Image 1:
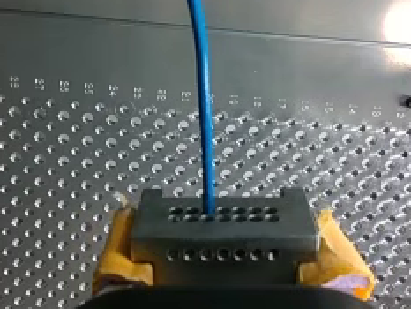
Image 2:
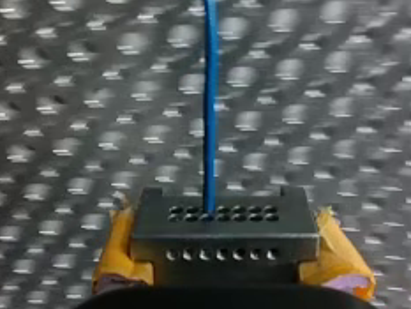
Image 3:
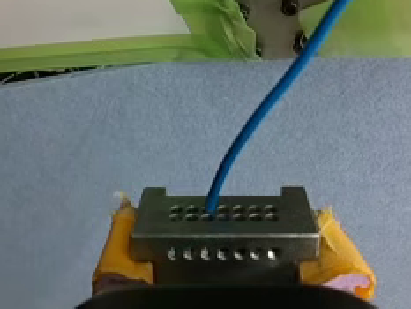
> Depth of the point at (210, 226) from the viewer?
119 millimetres
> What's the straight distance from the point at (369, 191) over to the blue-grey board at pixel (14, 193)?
328 millimetres
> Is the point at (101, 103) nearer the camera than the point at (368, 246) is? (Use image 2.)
yes
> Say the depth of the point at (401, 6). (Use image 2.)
203 millimetres
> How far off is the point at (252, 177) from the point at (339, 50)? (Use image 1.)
128 millimetres
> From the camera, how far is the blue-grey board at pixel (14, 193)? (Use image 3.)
510 millimetres
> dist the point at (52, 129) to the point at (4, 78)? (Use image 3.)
58 millimetres
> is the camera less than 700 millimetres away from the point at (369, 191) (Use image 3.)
yes
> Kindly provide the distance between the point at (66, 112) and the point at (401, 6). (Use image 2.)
141 millimetres
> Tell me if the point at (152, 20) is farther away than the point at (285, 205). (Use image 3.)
yes
